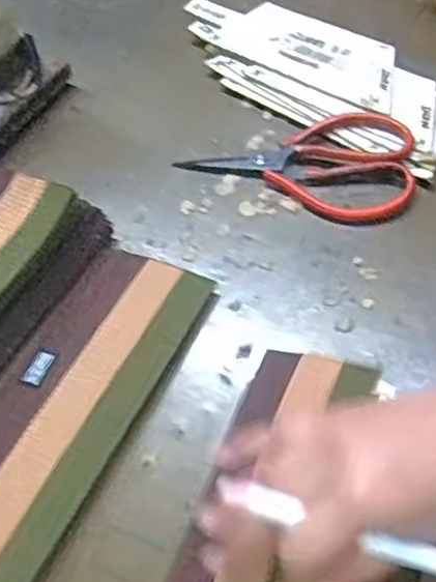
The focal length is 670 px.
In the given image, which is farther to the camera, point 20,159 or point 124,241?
point 20,159

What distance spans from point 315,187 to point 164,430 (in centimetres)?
20.8

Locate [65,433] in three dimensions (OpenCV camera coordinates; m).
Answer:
(-0.086, 0.080, 0.416)

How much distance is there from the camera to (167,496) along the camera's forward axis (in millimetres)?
390

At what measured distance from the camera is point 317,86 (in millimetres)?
549

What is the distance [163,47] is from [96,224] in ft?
0.748

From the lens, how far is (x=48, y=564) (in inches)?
15.14

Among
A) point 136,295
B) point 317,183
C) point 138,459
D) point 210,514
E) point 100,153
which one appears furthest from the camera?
point 100,153

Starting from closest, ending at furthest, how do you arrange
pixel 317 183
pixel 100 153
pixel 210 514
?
pixel 210 514 < pixel 317 183 < pixel 100 153

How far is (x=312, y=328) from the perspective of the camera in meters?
0.433

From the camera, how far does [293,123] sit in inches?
21.29

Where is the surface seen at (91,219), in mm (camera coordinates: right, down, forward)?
(-85, -50, 469)

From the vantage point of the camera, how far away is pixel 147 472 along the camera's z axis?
399 millimetres

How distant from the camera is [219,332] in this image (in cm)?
43.9

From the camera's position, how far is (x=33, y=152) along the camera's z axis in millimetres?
553

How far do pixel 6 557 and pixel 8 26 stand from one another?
0.385 m

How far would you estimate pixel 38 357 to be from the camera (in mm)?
432

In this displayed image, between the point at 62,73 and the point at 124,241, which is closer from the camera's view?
the point at 124,241

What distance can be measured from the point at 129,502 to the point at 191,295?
0.130m

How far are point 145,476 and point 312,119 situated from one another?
0.988 feet

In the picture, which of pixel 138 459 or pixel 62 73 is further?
pixel 62 73

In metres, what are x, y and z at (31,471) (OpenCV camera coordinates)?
(-0.103, 0.099, 0.409)

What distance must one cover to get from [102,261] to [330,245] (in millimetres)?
156
